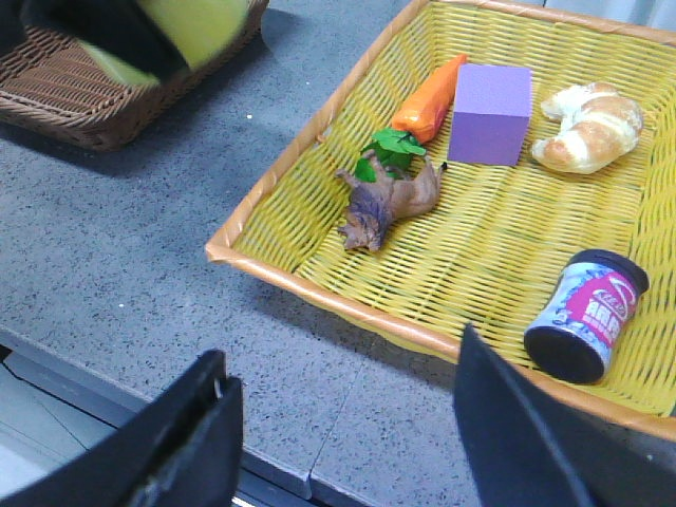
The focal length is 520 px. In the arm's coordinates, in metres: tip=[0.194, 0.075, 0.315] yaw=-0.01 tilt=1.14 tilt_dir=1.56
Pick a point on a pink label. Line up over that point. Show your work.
Pink label: at (604, 303)
Spot straight below the gripper: below the picture
Offset right in the picture ≈ 0.156 m
Offset up in the picture ≈ 0.135 m
Picture right, in the arm's axes = (cos(yaw), sin(yaw)) = (cos(-0.01), sin(-0.01)) = (1.000, -0.010)
Picture up, in the arm's axes = (-sin(yaw), cos(yaw)) = (0.010, 1.000)
Move = offset right × picture right + offset up × picture up = 0.156 × (1.000, -0.010) + 0.135 × (0.010, 1.000) = (0.157, 0.133) m
Target = tip + move = (0.194, 0.075) + (0.157, 0.133) = (0.351, 0.208) m
Length of the move = √(0.157² + 0.133²) = 0.206 m
Lined up to begin with (within 0.02 m)? 0.206 ≥ 0.02, so no
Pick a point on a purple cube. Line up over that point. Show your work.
Purple cube: at (491, 111)
Spot straight below the gripper: below the picture
Offset right in the picture ≈ 0.122 m
Offset up in the picture ≈ 0.309 m
Picture right, in the arm's axes = (cos(yaw), sin(yaw)) = (cos(-0.01), sin(-0.01)) = (1.000, -0.010)
Picture up, in the arm's axes = (-sin(yaw), cos(yaw)) = (0.010, 1.000)
Move = offset right × picture right + offset up × picture up = 0.122 × (1.000, -0.010) + 0.309 × (0.010, 1.000) = (0.125, 0.308) m
Target = tip + move = (0.194, 0.075) + (0.125, 0.308) = (0.319, 0.383) m
Length of the move = √(0.125² + 0.308²) = 0.332 m
Lined up to begin with (within 0.02 m)? 0.332 ≥ 0.02, so no
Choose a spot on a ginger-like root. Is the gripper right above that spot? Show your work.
Ginger-like root: at (388, 200)
Spot straight below the gripper: below the picture
Offset right in the picture ≈ 0.035 m
Offset up in the picture ≈ 0.239 m
Picture right, in the arm's axes = (cos(yaw), sin(yaw)) = (cos(-0.01), sin(-0.01)) = (1.000, -0.010)
Picture up, in the arm's axes = (-sin(yaw), cos(yaw)) = (0.010, 1.000)
Move = offset right × picture right + offset up × picture up = 0.035 × (1.000, -0.010) + 0.239 × (0.010, 1.000) = (0.037, 0.239) m
Target = tip + move = (0.194, 0.075) + (0.037, 0.239) = (0.231, 0.314) m
Length of the move = √(0.037² + 0.239²) = 0.242 m
Lined up (within 0.02 m)? 0.242 ≥ 0.02, so no
